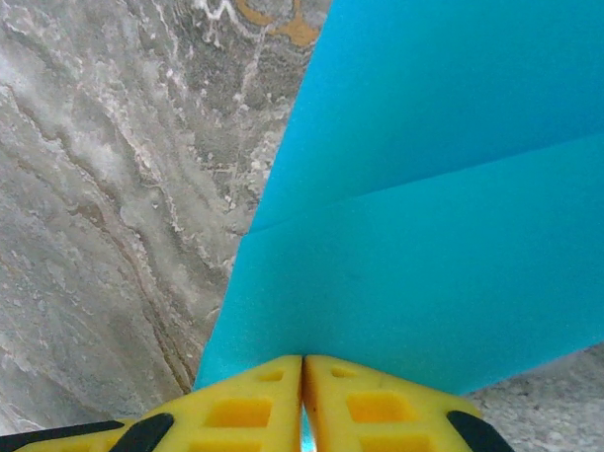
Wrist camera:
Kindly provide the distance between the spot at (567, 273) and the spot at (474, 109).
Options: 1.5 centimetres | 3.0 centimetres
3.0 centimetres
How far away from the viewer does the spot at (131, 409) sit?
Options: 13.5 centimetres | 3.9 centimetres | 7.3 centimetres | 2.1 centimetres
13.5 centimetres
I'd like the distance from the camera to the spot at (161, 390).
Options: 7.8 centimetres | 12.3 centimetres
12.3 centimetres
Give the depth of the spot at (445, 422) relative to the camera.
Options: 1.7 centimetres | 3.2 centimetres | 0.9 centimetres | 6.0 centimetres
6.0 centimetres
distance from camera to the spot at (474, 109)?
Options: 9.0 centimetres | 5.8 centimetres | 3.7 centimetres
5.8 centimetres
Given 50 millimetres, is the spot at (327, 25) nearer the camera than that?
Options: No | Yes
No
